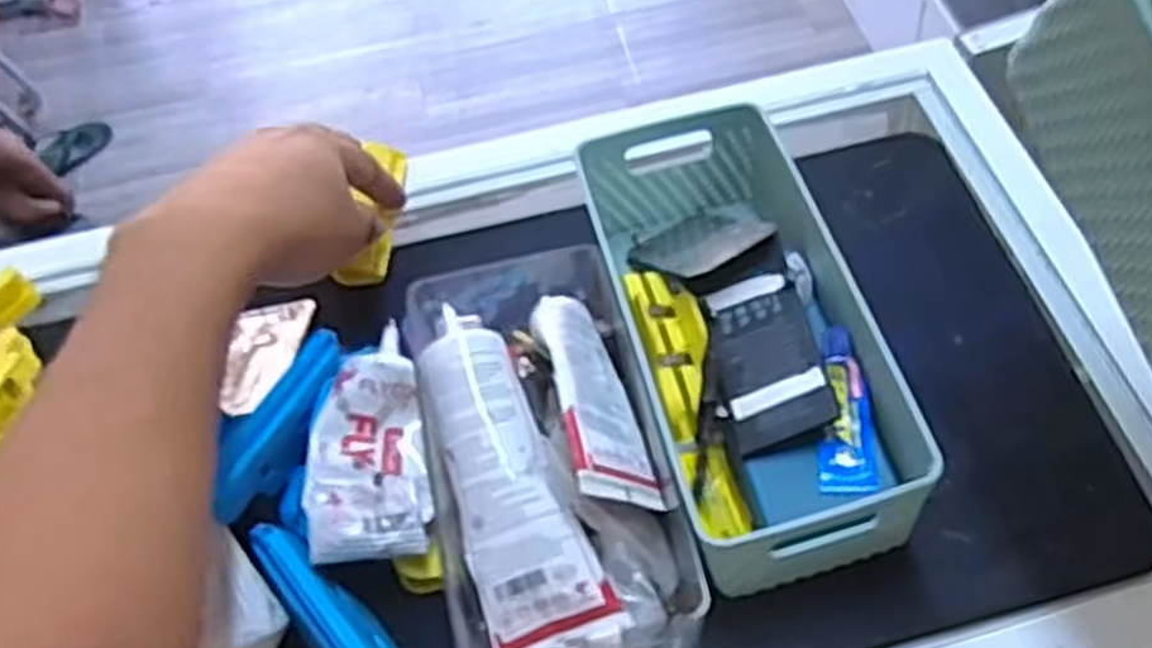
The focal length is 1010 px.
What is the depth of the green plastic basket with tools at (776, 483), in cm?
48.9
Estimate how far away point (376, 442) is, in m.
0.441
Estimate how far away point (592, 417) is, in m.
0.452
